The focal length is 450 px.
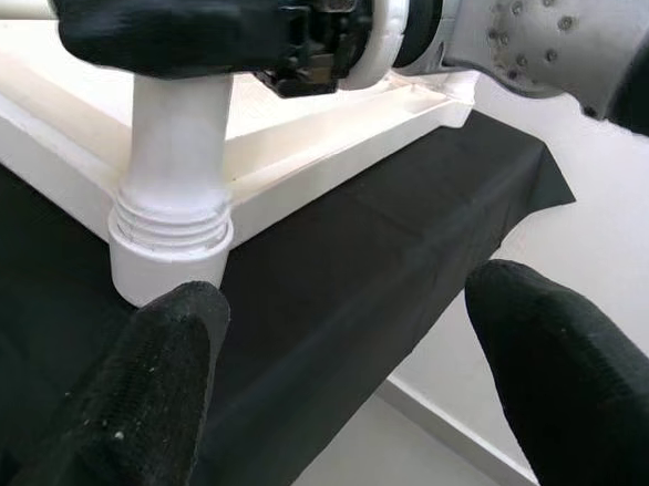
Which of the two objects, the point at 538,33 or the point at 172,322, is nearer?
the point at 172,322

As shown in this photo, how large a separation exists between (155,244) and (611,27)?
19.6 centimetres

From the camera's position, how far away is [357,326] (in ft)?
0.988

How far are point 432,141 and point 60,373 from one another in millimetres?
489

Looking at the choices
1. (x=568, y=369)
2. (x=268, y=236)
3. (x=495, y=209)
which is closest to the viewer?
(x=568, y=369)

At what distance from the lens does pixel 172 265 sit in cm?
20.6

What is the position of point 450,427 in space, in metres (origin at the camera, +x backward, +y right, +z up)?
(-0.896, 0.249, -0.368)

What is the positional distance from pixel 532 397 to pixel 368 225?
0.973 feet

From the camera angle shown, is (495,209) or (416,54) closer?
(416,54)

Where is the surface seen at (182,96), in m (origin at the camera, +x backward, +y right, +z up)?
(-0.161, -0.051, 0.053)

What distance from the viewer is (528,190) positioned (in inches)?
24.20

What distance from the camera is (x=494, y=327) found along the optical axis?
3.42 inches

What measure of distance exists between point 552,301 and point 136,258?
178 millimetres

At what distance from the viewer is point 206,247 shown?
0.705 feet

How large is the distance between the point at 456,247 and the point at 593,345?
36.8 cm

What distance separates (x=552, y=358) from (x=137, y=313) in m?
0.069

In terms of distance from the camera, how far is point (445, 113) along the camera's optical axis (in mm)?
551

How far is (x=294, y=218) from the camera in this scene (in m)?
0.341

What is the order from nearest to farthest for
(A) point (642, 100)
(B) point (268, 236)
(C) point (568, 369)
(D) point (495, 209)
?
(C) point (568, 369)
(A) point (642, 100)
(B) point (268, 236)
(D) point (495, 209)

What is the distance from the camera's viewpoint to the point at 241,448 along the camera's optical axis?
0.220m

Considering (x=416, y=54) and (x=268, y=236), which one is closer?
(x=416, y=54)

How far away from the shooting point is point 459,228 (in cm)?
43.0

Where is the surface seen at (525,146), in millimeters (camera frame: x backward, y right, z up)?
(-634, 281, 135)
